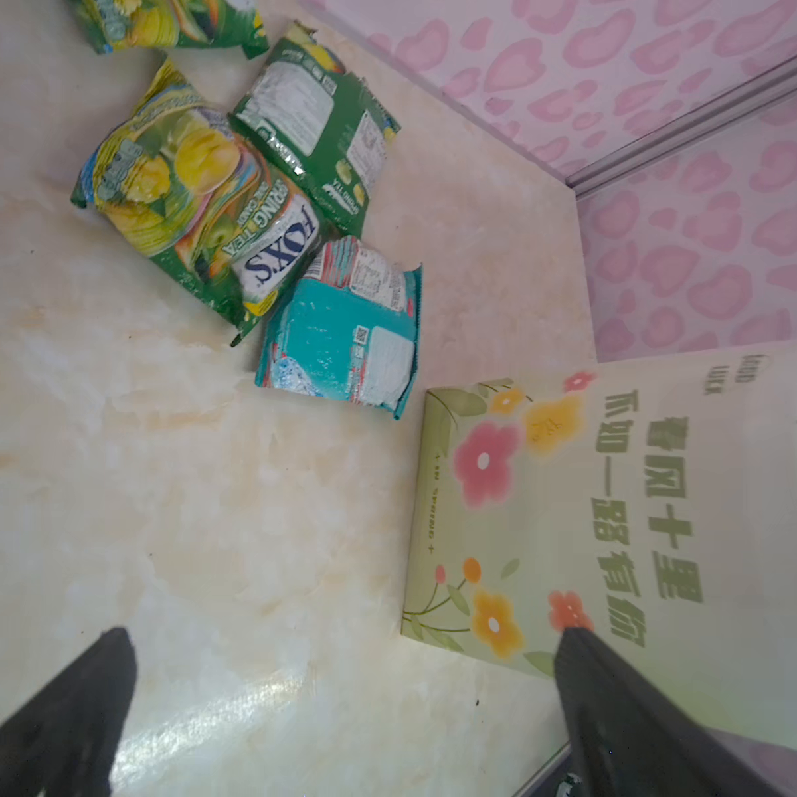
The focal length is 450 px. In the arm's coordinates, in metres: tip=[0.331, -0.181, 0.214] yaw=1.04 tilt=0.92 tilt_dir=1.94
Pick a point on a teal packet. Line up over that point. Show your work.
Teal packet: pixel (340, 347)
Going straight down, the gripper lands at: (105, 559)
Error right in the image: about 0.140 m
Error up in the image: about 0.135 m
Image right, in the arm's axes = (cos(yaw), sin(yaw)) = (cos(1.04), sin(1.04)) = (0.506, 0.862)
Image up, in the arm's axes = (-sin(yaw), cos(yaw)) = (-0.862, 0.506)
Move = error right * image right + error up * image up = 0.140 * (0.506, 0.862) + 0.135 * (-0.862, 0.506) = (-0.046, 0.189) m
Goal = tip + move = (0.331, -0.181) + (-0.046, 0.189) = (0.285, 0.008) m
Length of the move = sqrt((-0.046)^2 + 0.189^2) = 0.195 m
Lined up already (within 0.02 m)? 0.195 >= 0.02, so no
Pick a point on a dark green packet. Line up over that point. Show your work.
Dark green packet: pixel (309, 114)
Going straight down, the gripper lands at: (105, 559)
Error right in the image: about 0.105 m
Error up in the image: about 0.304 m
Image right, in the arm's axes = (cos(yaw), sin(yaw)) = (cos(1.04), sin(1.04)) = (0.506, 0.862)
Image up, in the arm's axes = (-sin(yaw), cos(yaw)) = (-0.862, 0.506)
Move = error right * image right + error up * image up = 0.105 * (0.506, 0.862) + 0.304 * (-0.862, 0.506) = (-0.209, 0.244) m
Goal = tip + move = (0.331, -0.181) + (-0.209, 0.244) = (0.122, 0.063) m
Length of the move = sqrt((-0.209)^2 + 0.244^2) = 0.321 m
Lined up already (within 0.02 m)? 0.321 >= 0.02, so no
